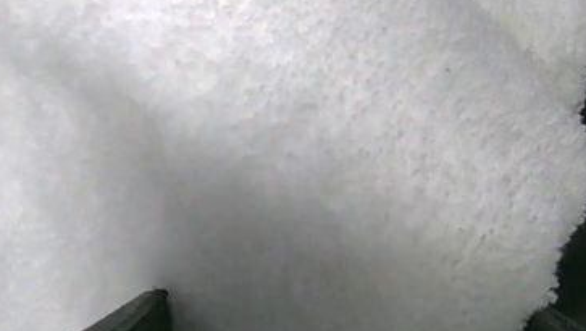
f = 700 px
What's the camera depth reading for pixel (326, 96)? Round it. 12 cm
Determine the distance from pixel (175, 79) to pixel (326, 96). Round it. 3 cm
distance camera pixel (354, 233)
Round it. 12 cm
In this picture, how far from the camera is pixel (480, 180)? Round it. 12 cm
